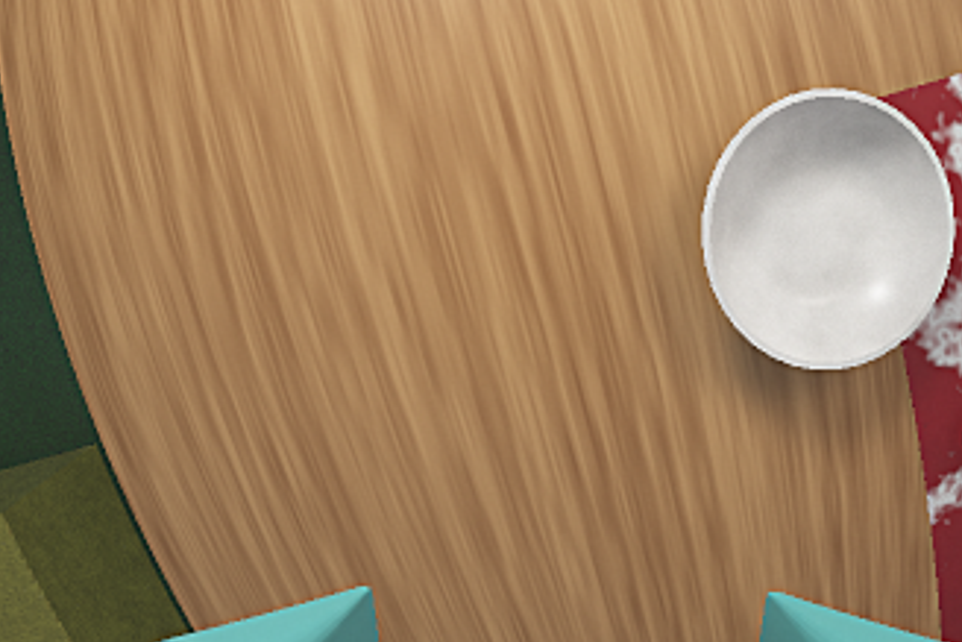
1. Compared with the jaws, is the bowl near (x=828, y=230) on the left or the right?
right
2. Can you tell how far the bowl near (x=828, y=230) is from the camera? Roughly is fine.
~0.28 m
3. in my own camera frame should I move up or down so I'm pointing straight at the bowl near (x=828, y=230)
up
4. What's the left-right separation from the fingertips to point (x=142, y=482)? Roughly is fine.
left by 0.21 m
